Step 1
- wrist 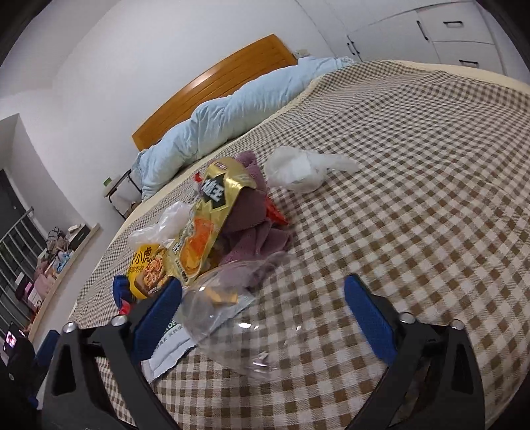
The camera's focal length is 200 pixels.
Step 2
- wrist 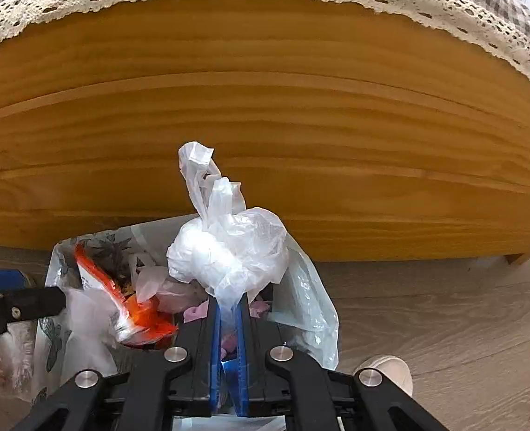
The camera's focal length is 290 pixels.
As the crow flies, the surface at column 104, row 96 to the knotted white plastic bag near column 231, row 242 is 5.7 inches.
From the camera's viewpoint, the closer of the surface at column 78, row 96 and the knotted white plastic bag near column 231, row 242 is the knotted white plastic bag near column 231, row 242.
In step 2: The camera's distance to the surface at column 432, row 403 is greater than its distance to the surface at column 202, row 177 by 8.4 inches.
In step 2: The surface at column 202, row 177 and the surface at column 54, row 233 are 13.1 inches apart.
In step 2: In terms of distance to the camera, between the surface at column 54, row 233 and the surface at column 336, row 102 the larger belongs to the surface at column 54, row 233.
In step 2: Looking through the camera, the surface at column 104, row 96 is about 6.6 inches away.
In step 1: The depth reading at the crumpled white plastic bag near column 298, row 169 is 7.9 inches.
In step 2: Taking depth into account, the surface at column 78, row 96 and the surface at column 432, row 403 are 24.1 inches apart.
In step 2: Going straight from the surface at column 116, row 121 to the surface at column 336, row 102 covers 6.4 inches.
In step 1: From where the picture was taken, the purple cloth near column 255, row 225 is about 6.9 inches away.
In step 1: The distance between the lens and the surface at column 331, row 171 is 8.6 inches.
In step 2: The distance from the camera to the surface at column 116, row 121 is 7.4 inches.
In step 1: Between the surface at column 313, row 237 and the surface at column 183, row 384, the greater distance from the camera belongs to the surface at column 313, row 237.
